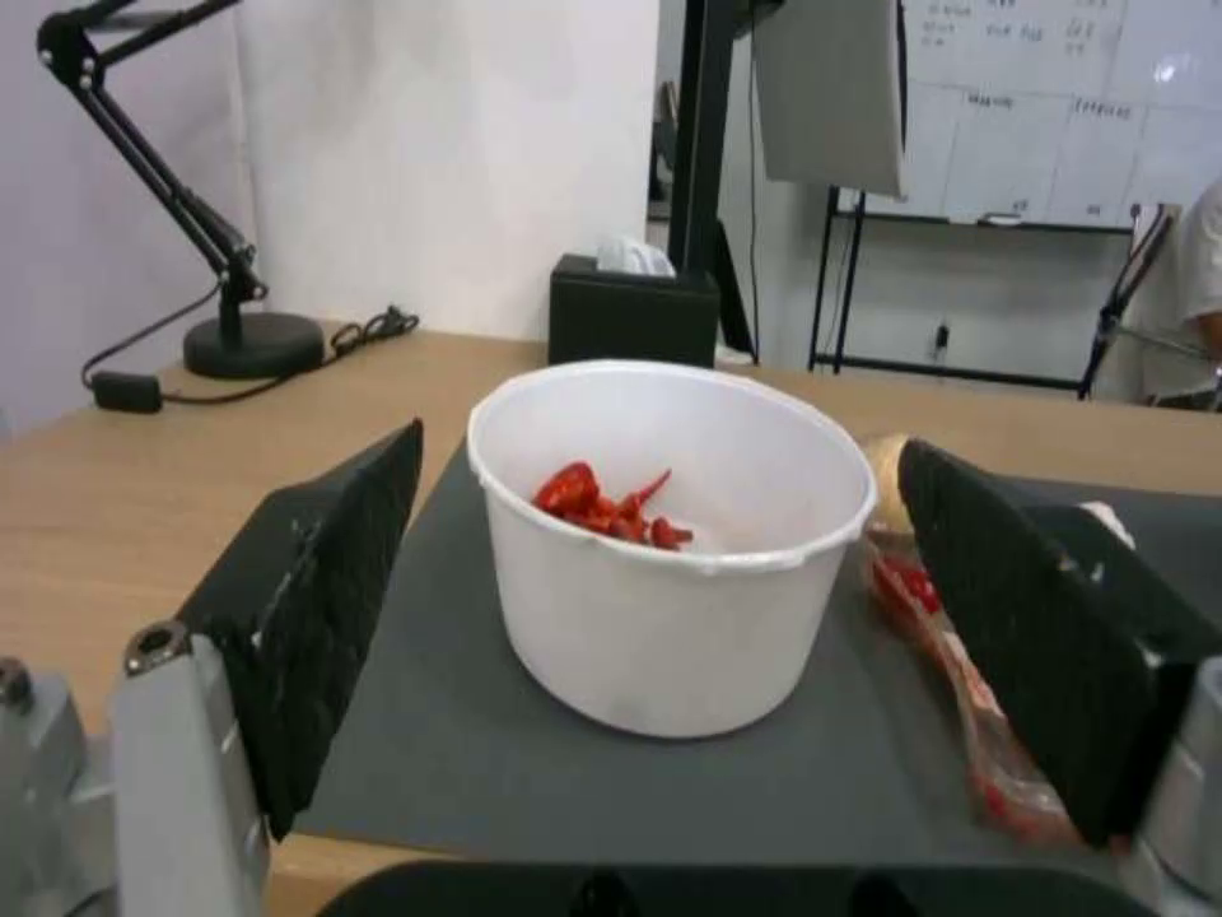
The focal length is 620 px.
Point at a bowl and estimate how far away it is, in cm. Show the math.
Position in the image: (685, 645)
Edge pixels: (469, 462), (822, 614)
Span in pixels = sqrt((822 - 469)^2 + (614 - 462)^2) = 384 px
Physical span: about 18.2 cm
Distance = focal length * physical span / span in pixels = 620 * 18.2 / 384 = 29.4 cm
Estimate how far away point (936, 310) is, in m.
2.955
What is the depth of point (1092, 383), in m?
2.056
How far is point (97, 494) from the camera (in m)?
0.446
